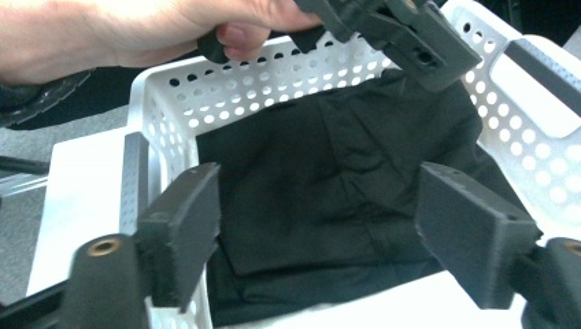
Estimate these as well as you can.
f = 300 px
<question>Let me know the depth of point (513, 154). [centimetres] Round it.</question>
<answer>24 centimetres.</answer>
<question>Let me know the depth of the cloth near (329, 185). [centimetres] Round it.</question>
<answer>24 centimetres.</answer>
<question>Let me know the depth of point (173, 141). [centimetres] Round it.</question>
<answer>26 centimetres.</answer>
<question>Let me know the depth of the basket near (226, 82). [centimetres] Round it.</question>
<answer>26 centimetres.</answer>
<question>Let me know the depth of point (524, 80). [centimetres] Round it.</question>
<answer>22 centimetres.</answer>
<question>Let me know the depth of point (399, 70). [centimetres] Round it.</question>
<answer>28 centimetres.</answer>
